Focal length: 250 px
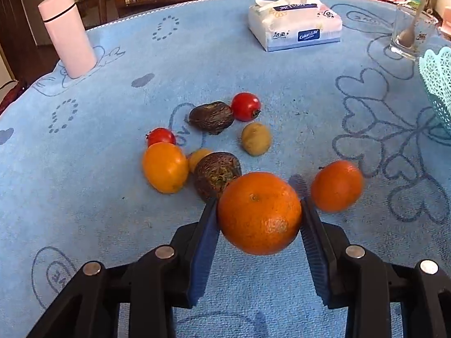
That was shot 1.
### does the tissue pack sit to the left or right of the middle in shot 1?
Right.

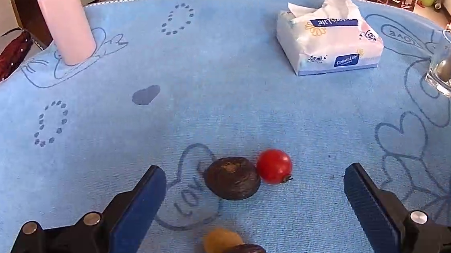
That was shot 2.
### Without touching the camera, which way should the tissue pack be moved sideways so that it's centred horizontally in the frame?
Left.

